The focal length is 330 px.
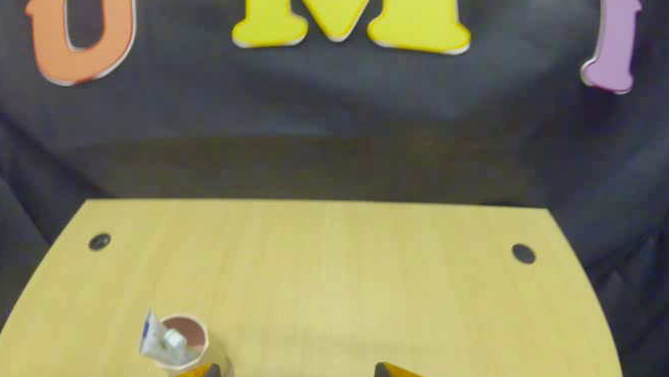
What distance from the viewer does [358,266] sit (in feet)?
1.709

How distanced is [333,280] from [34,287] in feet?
1.969

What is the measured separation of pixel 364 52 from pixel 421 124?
0.151 m

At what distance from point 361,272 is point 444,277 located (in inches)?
5.59

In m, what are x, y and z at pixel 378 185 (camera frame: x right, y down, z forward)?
(0.079, -0.006, 0.581)

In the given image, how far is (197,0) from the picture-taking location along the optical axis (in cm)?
37.5

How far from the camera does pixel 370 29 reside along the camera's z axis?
401mm

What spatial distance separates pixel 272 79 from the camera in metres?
0.457

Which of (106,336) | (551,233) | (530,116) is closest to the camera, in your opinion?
(106,336)

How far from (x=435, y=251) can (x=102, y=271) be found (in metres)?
0.620

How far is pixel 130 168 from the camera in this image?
55.5cm

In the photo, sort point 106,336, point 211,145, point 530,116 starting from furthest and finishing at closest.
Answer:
point 211,145 → point 530,116 → point 106,336

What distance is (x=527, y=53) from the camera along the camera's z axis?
381 mm

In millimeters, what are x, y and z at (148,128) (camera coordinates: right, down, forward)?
(-323, -133, 503)

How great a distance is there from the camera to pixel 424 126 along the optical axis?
48.8 cm

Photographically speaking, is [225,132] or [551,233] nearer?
[225,132]

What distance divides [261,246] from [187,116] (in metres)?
0.288

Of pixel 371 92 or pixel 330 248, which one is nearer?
pixel 371 92

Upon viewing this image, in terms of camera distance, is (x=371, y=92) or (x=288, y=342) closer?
(x=288, y=342)

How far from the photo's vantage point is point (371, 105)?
47.3 cm

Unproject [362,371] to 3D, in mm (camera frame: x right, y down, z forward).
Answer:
(43, 263, 356)

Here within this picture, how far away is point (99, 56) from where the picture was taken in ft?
1.353

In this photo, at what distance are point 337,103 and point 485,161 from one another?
0.902 feet
